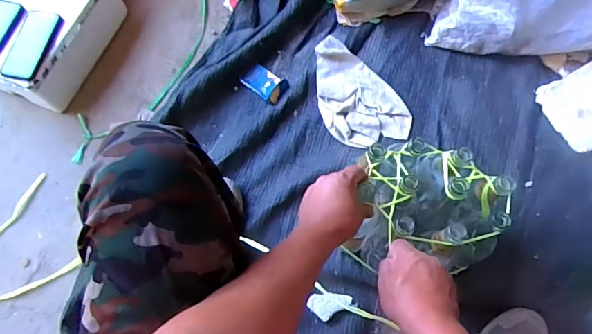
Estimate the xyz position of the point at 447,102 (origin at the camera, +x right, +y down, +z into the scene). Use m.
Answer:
(0.331, -0.141, 0.969)

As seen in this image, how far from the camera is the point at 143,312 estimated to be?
0.374 meters

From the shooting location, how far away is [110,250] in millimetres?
377

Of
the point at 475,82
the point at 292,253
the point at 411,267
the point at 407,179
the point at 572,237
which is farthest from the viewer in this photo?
the point at 475,82

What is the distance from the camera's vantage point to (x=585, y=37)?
0.880 metres

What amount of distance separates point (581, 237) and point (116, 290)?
84.4 centimetres

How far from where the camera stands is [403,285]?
50.6 centimetres

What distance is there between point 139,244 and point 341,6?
81.1 centimetres

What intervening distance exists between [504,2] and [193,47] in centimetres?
69.1

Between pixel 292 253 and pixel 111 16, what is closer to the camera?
pixel 292 253

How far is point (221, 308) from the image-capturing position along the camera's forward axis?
1.202ft

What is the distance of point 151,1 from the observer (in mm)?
1111

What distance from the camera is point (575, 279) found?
82.7 centimetres

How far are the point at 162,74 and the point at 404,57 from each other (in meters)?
0.585

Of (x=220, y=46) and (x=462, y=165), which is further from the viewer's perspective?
(x=220, y=46)

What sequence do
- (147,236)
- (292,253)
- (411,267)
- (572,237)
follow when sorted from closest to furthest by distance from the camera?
(147,236)
(292,253)
(411,267)
(572,237)

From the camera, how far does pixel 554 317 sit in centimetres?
81.1

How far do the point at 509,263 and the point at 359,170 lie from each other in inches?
16.84

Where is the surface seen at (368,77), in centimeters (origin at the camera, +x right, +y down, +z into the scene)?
(16.3, -19.9, 97.8)

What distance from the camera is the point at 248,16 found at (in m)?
1.074

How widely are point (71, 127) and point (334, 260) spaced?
27.00 inches

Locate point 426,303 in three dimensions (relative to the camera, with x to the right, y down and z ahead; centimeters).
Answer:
(14.1, 14.7, 48.5)
